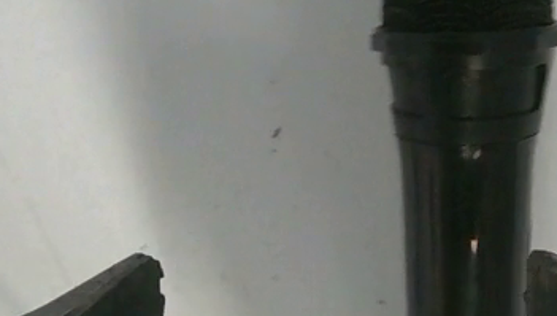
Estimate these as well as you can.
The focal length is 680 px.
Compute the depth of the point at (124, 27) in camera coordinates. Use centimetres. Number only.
24.4
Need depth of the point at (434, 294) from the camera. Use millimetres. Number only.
194
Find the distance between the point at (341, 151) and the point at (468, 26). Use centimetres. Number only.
7.5
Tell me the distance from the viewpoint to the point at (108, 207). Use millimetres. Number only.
263
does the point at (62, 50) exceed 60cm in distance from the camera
nope
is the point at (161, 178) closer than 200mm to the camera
nope
